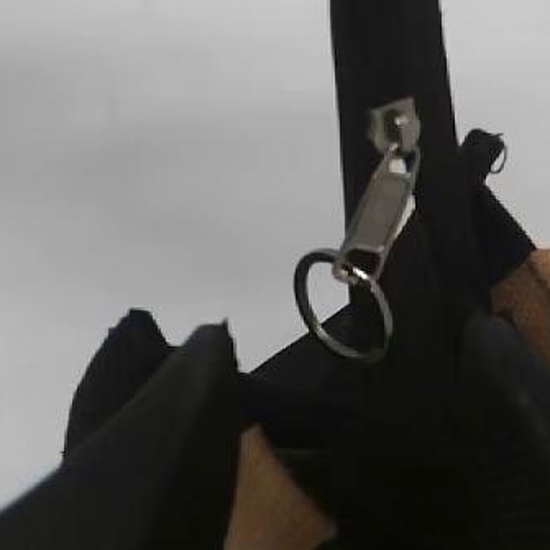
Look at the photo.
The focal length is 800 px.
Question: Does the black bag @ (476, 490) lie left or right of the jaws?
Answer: Right.

